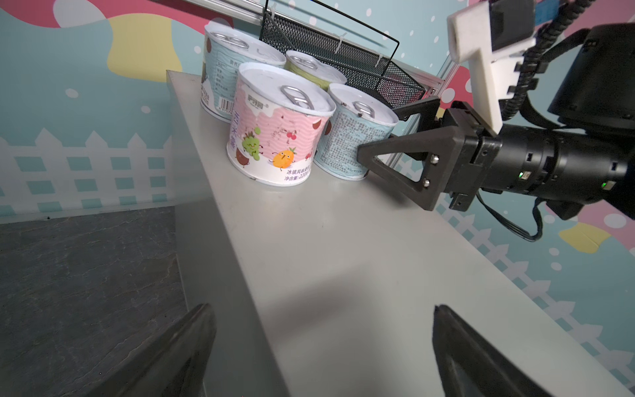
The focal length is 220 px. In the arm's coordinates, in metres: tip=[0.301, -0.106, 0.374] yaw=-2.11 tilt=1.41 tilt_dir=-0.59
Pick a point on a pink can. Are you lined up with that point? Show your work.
Pink can: pixel (274, 137)
Spot straight below the gripper: (307, 338)
Offset right in the picture ≈ -0.041 m
Offset up in the picture ≈ 0.097 m
Picture right, in the arm's axes = (cos(yaw), sin(yaw)) = (cos(-2.11), sin(-2.11)) = (-0.513, -0.858)
Picture up, in the arm's axes = (-sin(yaw), cos(yaw)) = (0.858, -0.513)
Move = offset right × picture right + offset up × picture up = -0.041 × (-0.513, -0.858) + 0.097 × (0.858, -0.513) = (0.104, -0.015) m
Goal = tip + move = (0.301, -0.106) + (0.104, -0.015) = (0.405, -0.121) m
Distance to move = √(0.104² + (-0.015)²) = 0.105 m
Lined up (within 0.02 m)? 0.105 ≥ 0.02, so no
